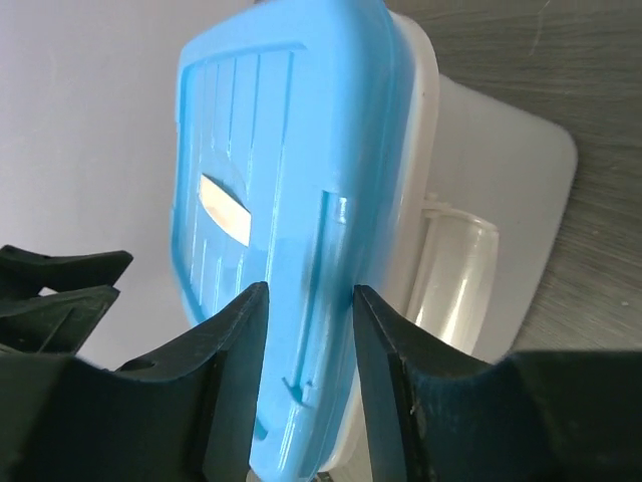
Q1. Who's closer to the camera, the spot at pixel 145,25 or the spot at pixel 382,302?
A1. the spot at pixel 382,302

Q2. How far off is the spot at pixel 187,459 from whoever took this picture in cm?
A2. 6.5 cm

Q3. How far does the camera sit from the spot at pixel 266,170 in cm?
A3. 20.1 cm

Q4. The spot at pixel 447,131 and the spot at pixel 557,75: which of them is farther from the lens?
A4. the spot at pixel 557,75

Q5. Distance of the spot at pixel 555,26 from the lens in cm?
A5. 26.4 cm

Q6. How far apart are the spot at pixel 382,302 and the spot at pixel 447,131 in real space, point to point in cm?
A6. 9.0 cm

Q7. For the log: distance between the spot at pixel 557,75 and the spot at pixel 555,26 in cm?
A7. 3.4 cm

